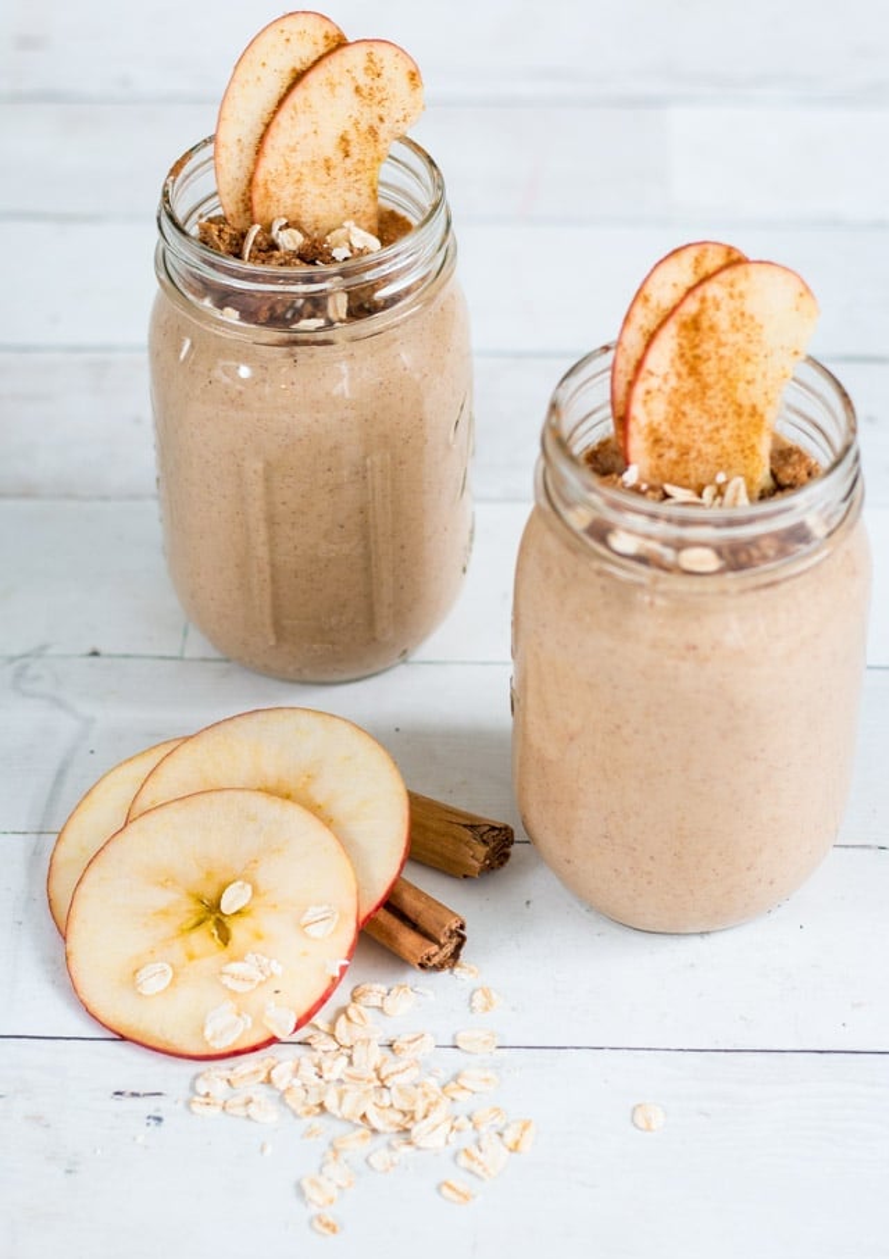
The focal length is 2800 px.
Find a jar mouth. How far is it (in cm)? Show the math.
Location: (699, 523)
Endpoints: (538, 473), (857, 481)
Apparent size = √((857 − 538)² + (481 − 473)²) = 319 px
Physical size ≈ 7.0 cm
Distance = focal length × physical size / apparent size = 2800 × 7.0 / 319 = 61.4 cm
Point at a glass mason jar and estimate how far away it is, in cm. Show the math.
Location: (688, 671)
Endpoints: (671, 930), (804, 363)
Apparent size = √((804 − 671)² + (930 − 363)²) = 582 px
Physical size ≈ 13.2 cm
Distance = focal length × physical size / apparent size = 2800 × 13.2 / 582 = 63.5 cm
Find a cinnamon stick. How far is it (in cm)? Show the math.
Location: (457, 838)
Endpoints: (411, 820), (509, 858)
Apparent size = √((509 − 411)² + (858 − 820)²) = 105 px
Physical size ≈ 2.6 cm
Distance = focal length × physical size / apparent size = 2800 × 2.6 / 105 = 69.3 cm
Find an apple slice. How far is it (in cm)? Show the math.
Location: (213, 923)
Endpoints: (74, 987), (349, 862)
Apparent size = √((349 − 74)² + (987 − 862)²) = 302 px
Physical size ≈ 7.1 cm
Distance = focal length × physical size / apparent size = 2800 × 7.1 / 302 = 65.8 cm
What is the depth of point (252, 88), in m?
0.68
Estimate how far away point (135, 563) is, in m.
0.81
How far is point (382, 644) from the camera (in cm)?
75.1
